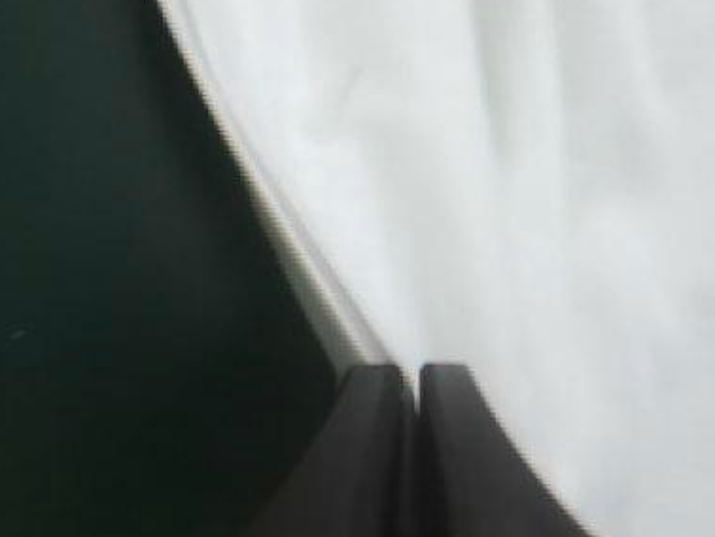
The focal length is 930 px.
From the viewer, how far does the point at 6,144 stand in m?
0.172

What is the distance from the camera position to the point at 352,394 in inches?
4.20

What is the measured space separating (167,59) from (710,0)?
0.117 meters

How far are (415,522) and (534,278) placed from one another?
0.082 metres

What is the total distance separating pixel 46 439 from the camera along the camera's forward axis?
17.3 centimetres

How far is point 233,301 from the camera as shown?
17.9 cm

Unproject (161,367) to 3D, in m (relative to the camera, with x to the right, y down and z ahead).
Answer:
(-0.036, 0.018, 0.177)

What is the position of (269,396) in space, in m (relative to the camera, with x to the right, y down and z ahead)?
(-0.016, 0.024, 0.180)

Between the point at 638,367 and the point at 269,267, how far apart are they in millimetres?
78

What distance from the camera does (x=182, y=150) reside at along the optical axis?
0.583 feet

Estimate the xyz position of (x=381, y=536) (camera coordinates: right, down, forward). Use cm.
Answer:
(0.2, 2.4, 8.7)

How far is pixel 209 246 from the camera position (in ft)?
0.586

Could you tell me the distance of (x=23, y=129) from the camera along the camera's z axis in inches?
6.80

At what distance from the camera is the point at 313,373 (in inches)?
7.17

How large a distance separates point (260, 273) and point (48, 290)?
0.124 ft

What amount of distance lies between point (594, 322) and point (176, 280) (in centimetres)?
8.4

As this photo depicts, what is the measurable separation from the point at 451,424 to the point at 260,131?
95mm

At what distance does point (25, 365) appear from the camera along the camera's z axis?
173 mm
